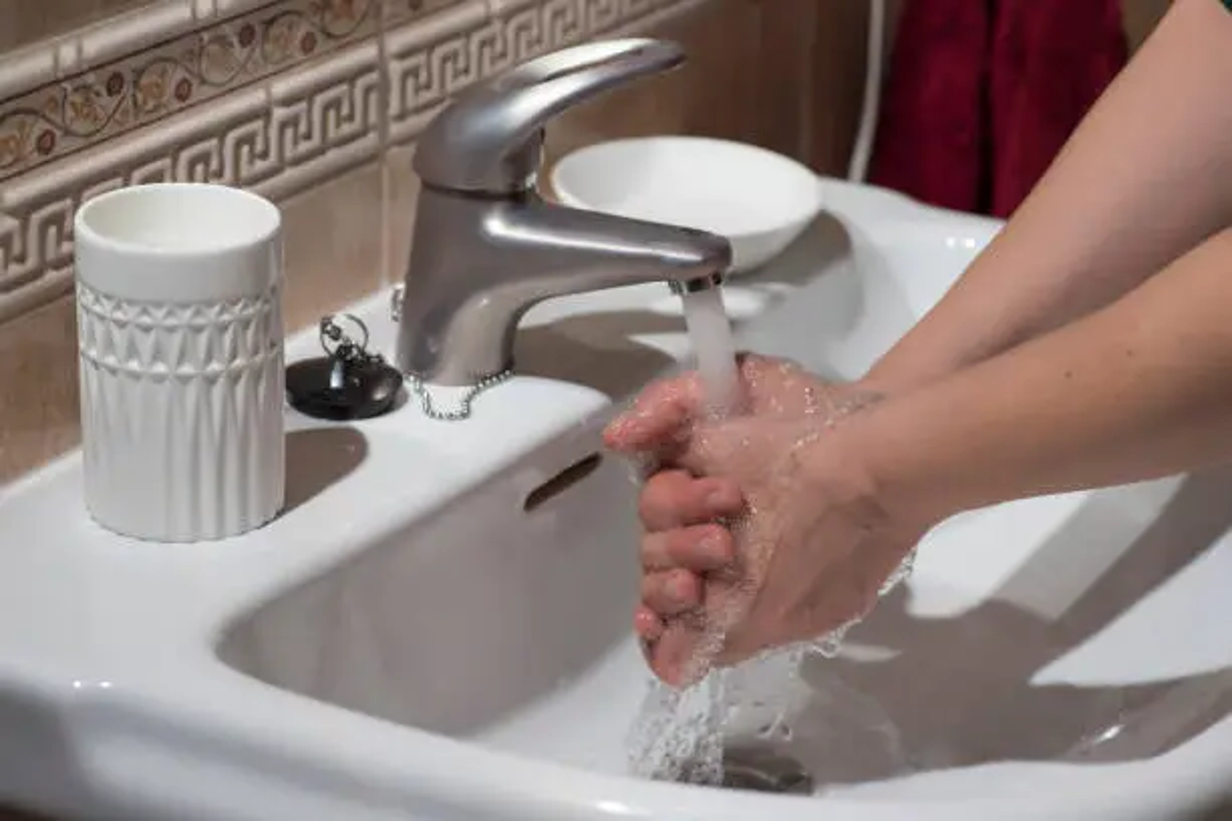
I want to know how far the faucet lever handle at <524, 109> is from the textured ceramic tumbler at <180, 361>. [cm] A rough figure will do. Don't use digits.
Seventeen centimetres

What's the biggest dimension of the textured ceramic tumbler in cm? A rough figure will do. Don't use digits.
Twelve centimetres

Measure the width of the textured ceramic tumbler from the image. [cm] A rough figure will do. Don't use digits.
Six centimetres

